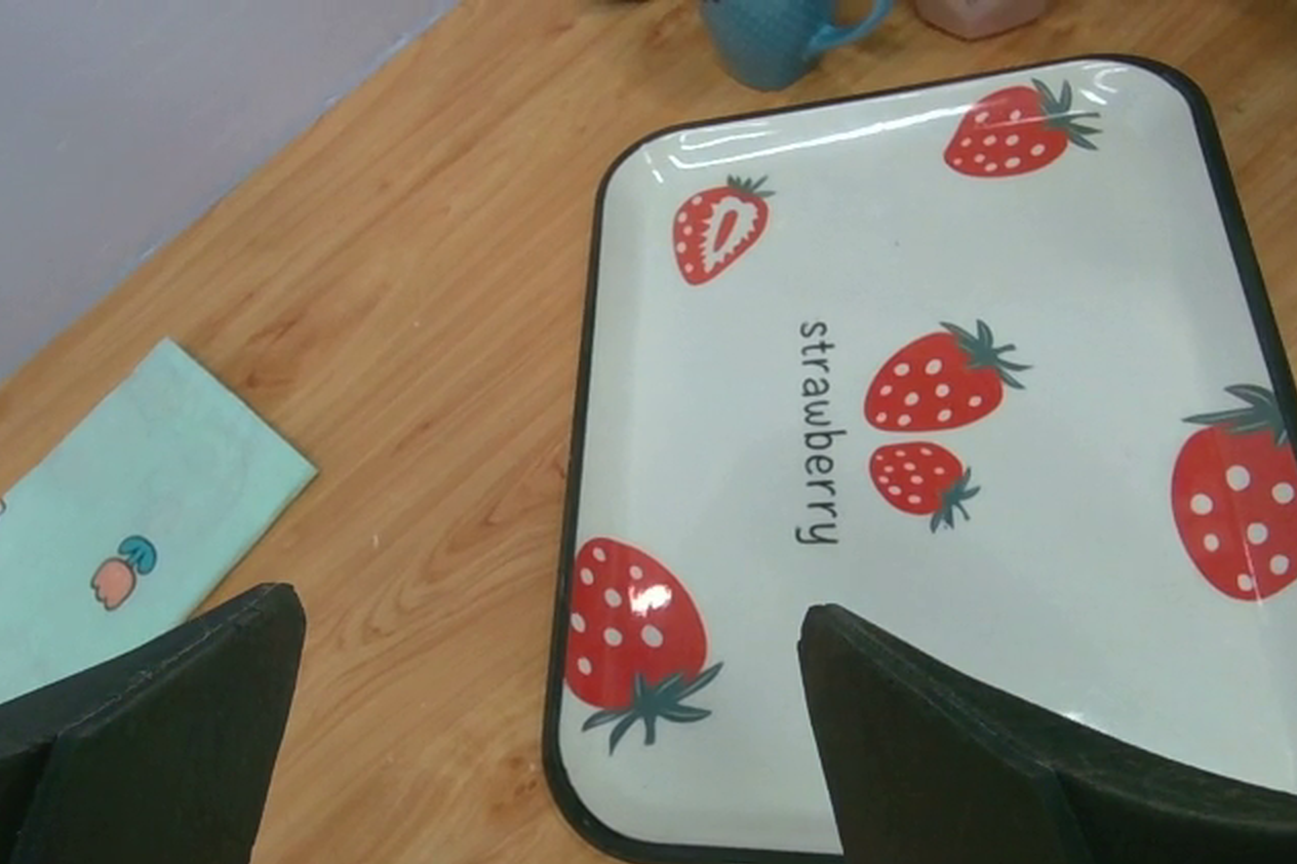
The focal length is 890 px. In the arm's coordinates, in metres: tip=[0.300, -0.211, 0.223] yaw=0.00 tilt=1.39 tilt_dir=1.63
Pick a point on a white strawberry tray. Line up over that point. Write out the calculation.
White strawberry tray: pixel (938, 419)
Going straight down, the gripper lands at: (731, 818)
Gap right in the picture ≈ 0.097 m
Gap up in the picture ≈ 0.151 m
Picture right, in the arm's axes = (cos(yaw), sin(yaw)) = (cos(0.00), sin(0.00)) = (1.000, 0.000)
Picture up, in the arm's axes = (-sin(yaw), cos(yaw)) = (0.000, 1.000)
Move = gap right · picture right + gap up · picture up = 0.097 · (1.000, 0.000) + 0.151 · (0.000, 1.000) = (0.097, 0.151) m
Target = tip + move = (0.300, -0.211) + (0.097, 0.151) = (0.397, -0.060) m
Length of the move = √(0.097² + 0.151²) = 0.179 m
Lined up before the move (within 0.02 m)? 0.179 ≥ 0.02, so no
